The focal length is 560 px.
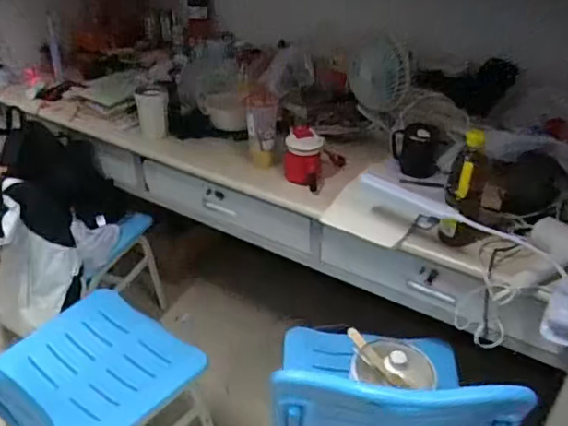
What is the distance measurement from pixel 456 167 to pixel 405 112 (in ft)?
1.277

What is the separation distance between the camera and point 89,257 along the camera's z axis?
1558 millimetres

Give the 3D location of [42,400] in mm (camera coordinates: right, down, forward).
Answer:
(-541, 421, 1257)

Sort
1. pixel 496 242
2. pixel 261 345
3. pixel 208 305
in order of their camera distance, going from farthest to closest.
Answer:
pixel 208 305
pixel 261 345
pixel 496 242

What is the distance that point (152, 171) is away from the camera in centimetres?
159.3

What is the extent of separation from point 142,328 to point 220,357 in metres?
0.524

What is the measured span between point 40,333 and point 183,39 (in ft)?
3.519

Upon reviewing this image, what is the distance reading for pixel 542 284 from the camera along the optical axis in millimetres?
1055

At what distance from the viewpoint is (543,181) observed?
50.94 inches

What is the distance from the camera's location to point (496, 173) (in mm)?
1347

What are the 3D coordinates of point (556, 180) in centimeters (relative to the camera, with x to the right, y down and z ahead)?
(62.0, -7.4, 127.5)

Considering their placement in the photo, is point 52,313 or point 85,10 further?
point 85,10

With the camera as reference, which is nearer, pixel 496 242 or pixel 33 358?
pixel 496 242

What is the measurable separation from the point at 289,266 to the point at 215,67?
0.661 metres

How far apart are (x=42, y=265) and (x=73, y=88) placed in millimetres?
605

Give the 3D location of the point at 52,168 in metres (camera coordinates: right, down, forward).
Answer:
(-0.667, -0.129, 1.613)

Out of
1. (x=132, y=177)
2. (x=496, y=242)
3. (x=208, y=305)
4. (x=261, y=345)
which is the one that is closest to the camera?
(x=496, y=242)

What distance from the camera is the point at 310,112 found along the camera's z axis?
62.70 inches

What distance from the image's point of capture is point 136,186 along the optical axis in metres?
1.630

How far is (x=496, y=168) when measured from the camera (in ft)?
4.417

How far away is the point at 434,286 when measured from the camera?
1.241 metres

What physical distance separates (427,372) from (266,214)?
1.833 ft

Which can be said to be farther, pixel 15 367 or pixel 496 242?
pixel 15 367
